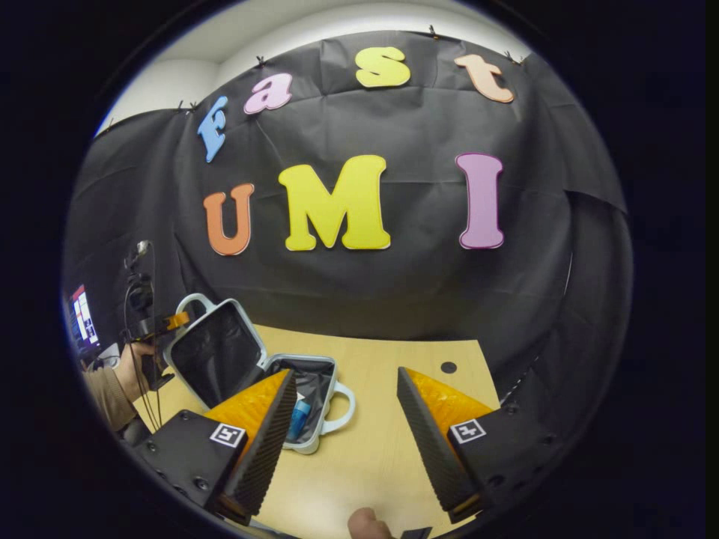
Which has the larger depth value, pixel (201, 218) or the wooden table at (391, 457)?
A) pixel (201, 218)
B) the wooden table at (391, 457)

A

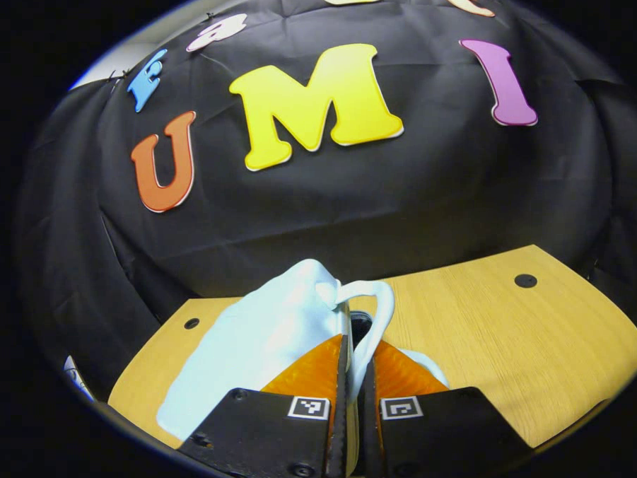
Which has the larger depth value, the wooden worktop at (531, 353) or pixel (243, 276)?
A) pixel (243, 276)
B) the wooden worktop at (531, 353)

A

